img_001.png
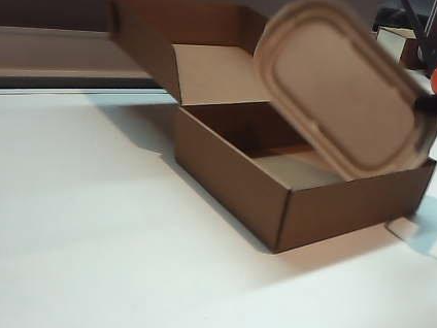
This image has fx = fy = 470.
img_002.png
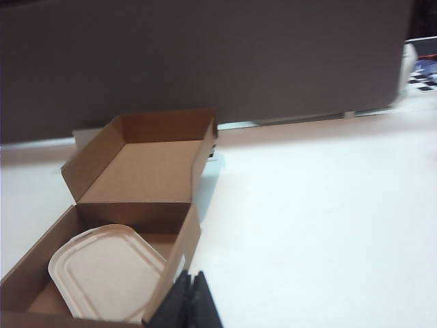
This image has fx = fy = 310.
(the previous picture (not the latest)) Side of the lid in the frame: right.
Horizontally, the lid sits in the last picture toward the left.
